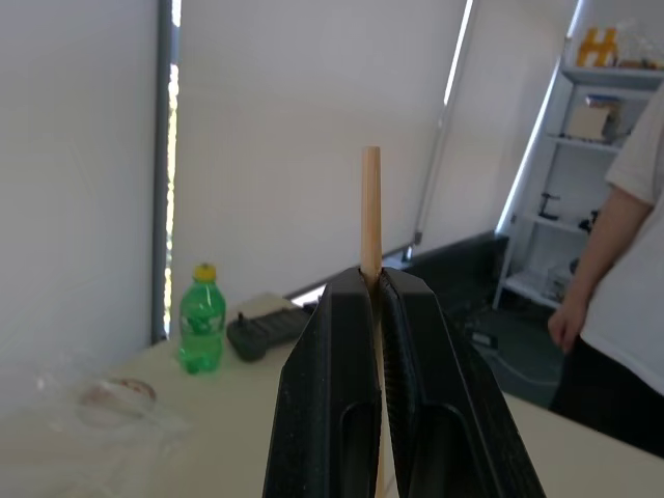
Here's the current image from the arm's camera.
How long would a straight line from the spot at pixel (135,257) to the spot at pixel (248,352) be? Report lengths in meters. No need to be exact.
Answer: 0.35 m
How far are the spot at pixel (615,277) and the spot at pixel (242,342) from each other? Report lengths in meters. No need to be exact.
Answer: 0.75 m
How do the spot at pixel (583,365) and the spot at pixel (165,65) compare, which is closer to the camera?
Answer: the spot at pixel (165,65)
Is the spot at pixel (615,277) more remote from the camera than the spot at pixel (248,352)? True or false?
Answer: true
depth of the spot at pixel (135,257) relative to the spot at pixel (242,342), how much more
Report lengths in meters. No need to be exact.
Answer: 0.18 m
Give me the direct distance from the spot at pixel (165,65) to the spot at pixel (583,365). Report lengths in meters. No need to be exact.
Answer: 1.03 m
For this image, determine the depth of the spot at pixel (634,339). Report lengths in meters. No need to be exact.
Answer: 0.78 m
